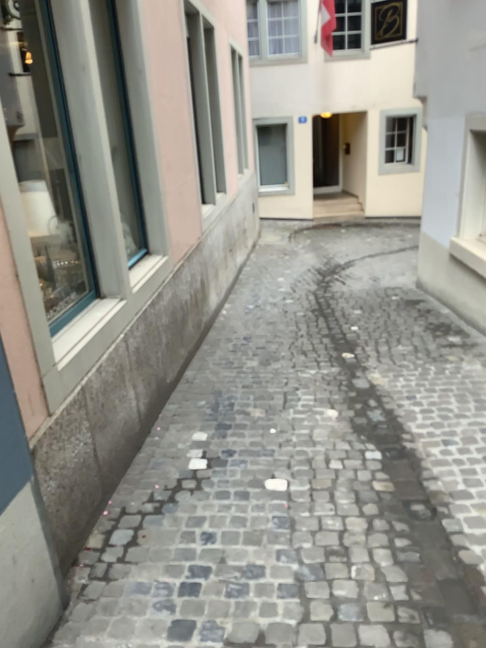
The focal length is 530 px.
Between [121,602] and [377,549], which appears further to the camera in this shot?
[377,549]

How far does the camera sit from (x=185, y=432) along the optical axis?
3328mm

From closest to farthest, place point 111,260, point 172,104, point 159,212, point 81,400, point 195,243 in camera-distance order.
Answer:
point 81,400 → point 111,260 → point 159,212 → point 172,104 → point 195,243

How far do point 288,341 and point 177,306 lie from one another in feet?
3.97

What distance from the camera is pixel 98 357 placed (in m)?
2.60

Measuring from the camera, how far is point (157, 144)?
12.9 ft

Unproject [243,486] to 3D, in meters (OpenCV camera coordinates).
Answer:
(0.01, 0.87, 2.72)

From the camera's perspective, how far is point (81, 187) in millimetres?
2865

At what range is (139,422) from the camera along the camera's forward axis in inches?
127

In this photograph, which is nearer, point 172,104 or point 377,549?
point 377,549

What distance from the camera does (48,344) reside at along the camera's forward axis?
88.3 inches

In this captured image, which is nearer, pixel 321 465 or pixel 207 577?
pixel 207 577

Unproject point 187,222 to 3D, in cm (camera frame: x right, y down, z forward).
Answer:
(-49, -84, 473)

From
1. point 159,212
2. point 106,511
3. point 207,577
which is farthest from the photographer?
point 159,212

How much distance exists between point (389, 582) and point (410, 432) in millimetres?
1271

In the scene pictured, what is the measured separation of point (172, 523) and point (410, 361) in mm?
2512

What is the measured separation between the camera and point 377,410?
3518mm

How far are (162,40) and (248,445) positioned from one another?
3.08 metres

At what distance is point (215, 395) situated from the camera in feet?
12.8

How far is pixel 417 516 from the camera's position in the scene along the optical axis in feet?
7.95

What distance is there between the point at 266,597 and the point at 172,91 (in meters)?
3.81

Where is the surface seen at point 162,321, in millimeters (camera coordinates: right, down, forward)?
(-563, 32, 3730)

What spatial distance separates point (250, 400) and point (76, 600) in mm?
1947
